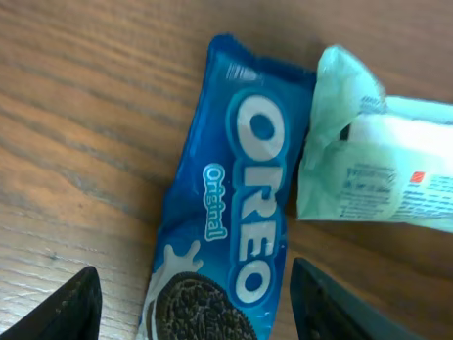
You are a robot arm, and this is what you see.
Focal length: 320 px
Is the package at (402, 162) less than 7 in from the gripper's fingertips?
Yes.
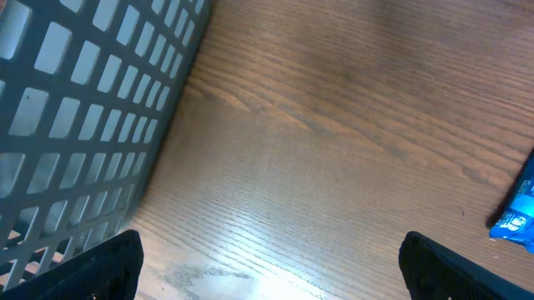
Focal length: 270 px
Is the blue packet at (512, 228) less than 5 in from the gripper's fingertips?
No.
